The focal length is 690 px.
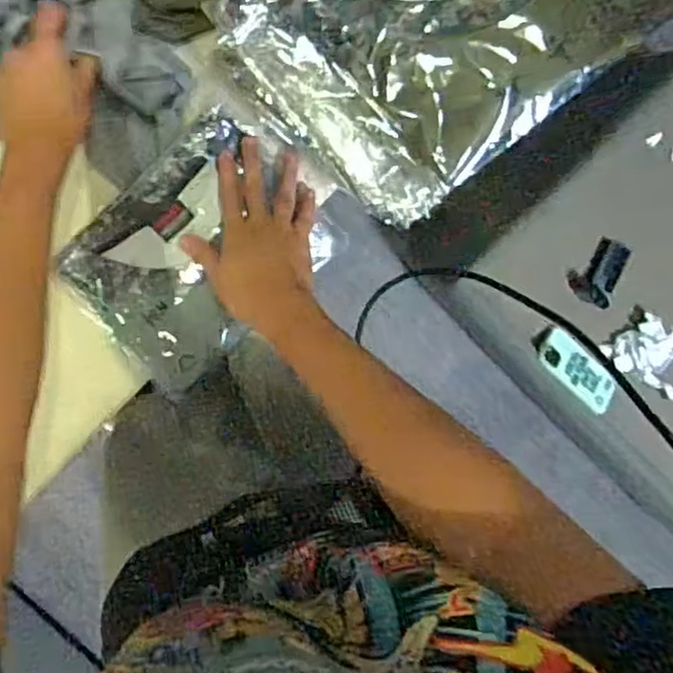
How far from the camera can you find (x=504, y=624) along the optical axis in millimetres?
360

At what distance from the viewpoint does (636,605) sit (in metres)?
0.40

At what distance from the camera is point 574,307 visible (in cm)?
130.3

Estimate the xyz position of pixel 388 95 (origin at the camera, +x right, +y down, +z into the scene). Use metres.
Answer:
(0.031, -0.159, 0.446)

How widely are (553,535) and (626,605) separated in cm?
5.3

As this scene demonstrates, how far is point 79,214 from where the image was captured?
65.1 cm

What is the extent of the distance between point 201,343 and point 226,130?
0.712 feet

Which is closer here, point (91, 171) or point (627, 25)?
point (627, 25)

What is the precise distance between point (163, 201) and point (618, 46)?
0.40 meters

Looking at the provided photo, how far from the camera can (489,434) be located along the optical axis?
1.57m

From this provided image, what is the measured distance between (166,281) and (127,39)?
24.6cm

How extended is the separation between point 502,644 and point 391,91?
0.30 m

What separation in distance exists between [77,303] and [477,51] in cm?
44.0

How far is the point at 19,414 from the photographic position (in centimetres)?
40.1

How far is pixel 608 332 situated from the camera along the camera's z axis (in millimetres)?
1301

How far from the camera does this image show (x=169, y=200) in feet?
2.13

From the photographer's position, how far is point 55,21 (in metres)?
0.49

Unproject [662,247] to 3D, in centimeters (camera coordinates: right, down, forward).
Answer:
(50.6, -16.7, 127.7)

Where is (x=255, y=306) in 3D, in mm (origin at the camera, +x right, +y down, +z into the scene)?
(-78, -32, 626)
